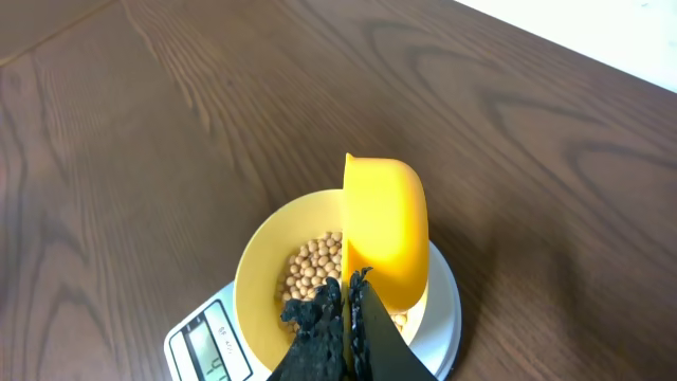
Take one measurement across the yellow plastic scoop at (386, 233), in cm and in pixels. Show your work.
True span ≈ 3.0 cm
Endpoints: (343, 233), (427, 233)
Span in the image = 427 − 343 = 84 px
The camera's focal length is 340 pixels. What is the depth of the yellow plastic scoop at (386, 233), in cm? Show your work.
Depth = focal length × true span / span in the image = 340 × 3.0 / 84 = 12.1 cm
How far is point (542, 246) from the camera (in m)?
0.263
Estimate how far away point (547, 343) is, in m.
0.231
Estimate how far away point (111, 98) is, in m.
0.510
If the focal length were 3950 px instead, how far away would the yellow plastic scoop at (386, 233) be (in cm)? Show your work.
Depth = focal length × true span / span in the image = 3950 × 3.0 / 84 = 141.1 cm
